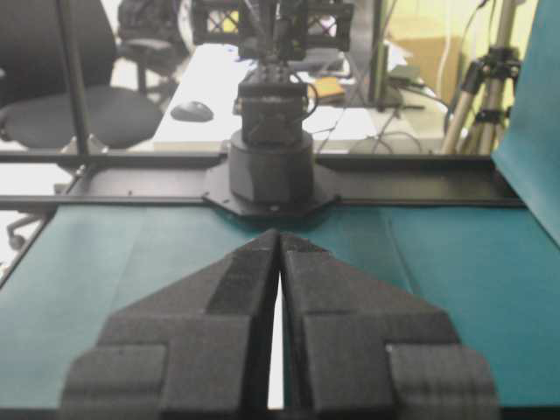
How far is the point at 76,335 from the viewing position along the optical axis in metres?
0.529

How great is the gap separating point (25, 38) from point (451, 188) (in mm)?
1356

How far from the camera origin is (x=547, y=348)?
1.693ft

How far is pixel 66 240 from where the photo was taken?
673 mm

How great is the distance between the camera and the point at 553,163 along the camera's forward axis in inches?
26.20

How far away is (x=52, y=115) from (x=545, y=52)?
1.357 m

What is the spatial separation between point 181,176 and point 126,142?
0.659 m

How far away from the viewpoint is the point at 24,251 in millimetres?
647

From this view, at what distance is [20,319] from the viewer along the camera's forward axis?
0.546m

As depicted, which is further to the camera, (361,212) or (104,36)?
(104,36)

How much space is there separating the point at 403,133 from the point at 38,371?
0.922m

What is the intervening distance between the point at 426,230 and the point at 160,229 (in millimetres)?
326

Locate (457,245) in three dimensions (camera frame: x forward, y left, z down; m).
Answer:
(0.671, -0.213, 0.032)

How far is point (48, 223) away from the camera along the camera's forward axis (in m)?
0.706

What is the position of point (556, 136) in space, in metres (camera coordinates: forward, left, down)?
(0.645, -0.317, -0.093)

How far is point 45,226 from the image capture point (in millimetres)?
702

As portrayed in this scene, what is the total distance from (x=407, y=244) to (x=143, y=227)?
0.319 metres

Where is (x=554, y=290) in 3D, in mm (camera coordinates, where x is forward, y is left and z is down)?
(596, -291, 76)

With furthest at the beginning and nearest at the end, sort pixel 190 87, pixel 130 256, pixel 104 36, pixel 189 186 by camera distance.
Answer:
pixel 104 36 > pixel 190 87 > pixel 189 186 > pixel 130 256

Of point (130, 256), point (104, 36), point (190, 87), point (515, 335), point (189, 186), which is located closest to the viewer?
point (515, 335)

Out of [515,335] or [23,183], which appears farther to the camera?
[23,183]

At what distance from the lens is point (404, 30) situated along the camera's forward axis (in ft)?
8.206
